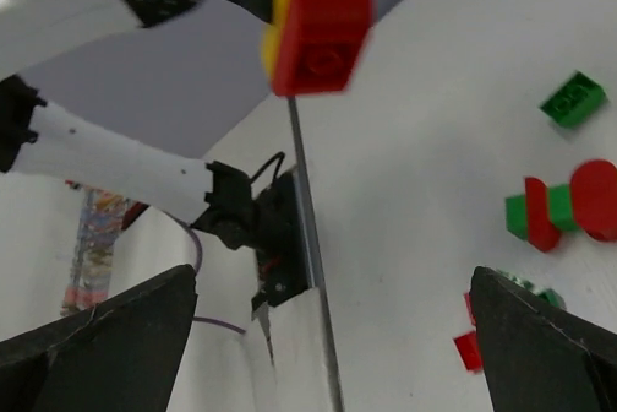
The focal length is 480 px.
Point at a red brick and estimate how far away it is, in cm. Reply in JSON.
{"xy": [321, 41], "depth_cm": 19.2}
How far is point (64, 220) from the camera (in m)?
2.460
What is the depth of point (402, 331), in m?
0.504
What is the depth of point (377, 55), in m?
0.699
